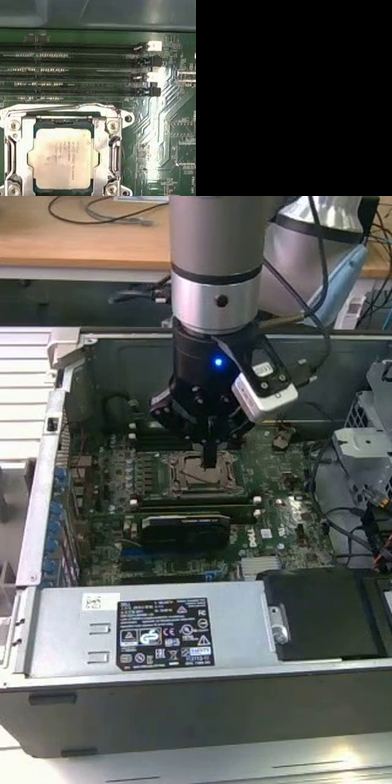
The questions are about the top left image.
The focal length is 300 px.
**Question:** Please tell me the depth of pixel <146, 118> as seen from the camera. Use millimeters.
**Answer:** 225 mm

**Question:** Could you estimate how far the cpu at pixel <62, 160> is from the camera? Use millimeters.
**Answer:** 205 mm

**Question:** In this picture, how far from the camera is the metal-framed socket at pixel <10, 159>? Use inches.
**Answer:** 8.0 in

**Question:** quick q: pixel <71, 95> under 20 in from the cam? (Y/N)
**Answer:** Y

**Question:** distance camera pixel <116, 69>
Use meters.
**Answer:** 0.218 m

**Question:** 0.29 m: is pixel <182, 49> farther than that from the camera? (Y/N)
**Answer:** N

